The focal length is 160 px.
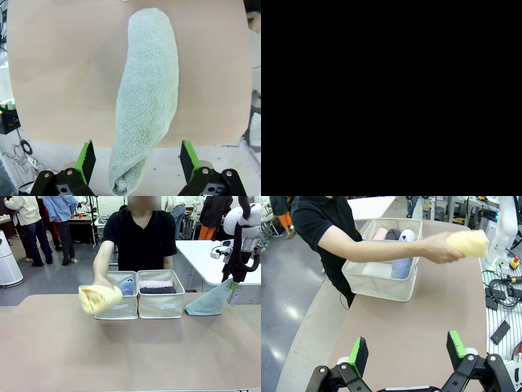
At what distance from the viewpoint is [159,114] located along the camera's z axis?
0.142 m

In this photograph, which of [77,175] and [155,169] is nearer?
[77,175]

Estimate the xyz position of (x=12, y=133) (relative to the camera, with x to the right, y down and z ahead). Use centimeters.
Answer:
(-167.4, 49.5, 175.7)

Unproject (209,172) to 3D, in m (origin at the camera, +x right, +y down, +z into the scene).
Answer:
(0.053, 0.050, 0.089)

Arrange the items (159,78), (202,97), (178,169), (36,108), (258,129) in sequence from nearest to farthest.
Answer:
(159,78) → (202,97) → (36,108) → (258,129) → (178,169)

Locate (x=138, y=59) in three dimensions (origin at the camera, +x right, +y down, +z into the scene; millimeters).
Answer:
(9, -44, 177)

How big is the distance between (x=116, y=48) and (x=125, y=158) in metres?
0.225

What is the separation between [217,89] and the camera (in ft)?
0.859

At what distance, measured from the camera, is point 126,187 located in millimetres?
99

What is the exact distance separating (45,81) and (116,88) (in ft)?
0.589

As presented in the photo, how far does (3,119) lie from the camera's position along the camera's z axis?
105.7cm

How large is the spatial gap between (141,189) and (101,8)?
1708 mm

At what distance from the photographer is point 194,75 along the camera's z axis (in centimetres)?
26.6

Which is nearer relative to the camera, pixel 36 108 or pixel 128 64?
pixel 128 64

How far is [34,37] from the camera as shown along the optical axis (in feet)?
1.049

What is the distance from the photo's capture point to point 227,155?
3.886 ft

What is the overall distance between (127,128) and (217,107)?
22.1 cm

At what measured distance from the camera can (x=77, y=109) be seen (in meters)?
0.336

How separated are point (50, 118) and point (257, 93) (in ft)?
4.479

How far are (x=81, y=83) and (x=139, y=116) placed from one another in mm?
222

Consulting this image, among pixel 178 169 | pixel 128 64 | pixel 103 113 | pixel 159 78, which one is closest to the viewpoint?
pixel 159 78

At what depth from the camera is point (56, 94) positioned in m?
0.340

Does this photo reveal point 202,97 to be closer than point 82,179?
No
